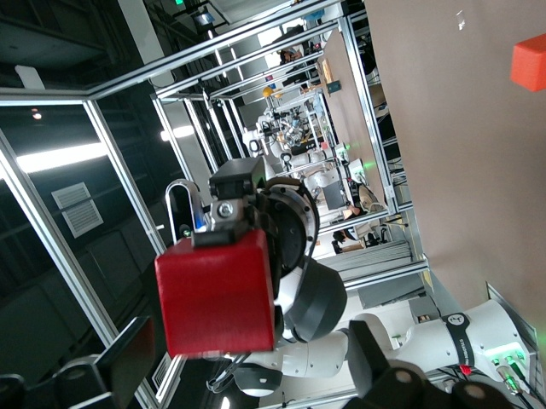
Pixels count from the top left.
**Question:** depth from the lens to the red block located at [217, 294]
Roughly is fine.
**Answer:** Looks like 11 cm.

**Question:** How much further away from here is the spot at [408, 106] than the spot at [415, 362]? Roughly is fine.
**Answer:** 30 cm.

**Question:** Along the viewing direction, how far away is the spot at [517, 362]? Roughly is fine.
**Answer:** It's 75 cm away.

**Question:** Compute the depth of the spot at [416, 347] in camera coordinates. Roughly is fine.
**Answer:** Roughly 79 cm.

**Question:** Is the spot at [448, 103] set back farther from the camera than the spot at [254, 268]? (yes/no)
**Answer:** yes

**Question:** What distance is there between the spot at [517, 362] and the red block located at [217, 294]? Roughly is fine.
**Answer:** Straight line: 91 cm.

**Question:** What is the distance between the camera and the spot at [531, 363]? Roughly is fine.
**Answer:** I'd estimate 74 cm.

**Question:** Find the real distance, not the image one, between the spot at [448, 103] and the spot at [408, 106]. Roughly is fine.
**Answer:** approx 32 cm

